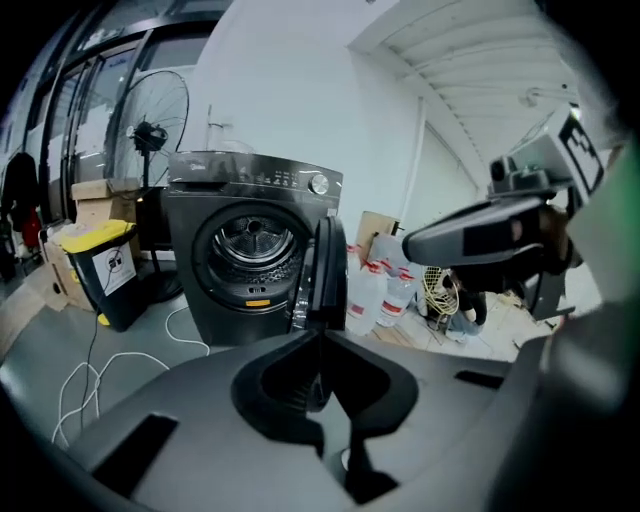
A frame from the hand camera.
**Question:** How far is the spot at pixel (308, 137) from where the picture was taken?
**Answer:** 103.9 centimeters

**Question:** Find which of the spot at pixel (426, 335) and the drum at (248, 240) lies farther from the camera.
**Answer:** the spot at pixel (426, 335)

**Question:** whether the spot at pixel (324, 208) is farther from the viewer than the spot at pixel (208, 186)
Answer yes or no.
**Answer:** yes

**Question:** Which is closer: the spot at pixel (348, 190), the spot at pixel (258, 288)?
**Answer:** the spot at pixel (258, 288)

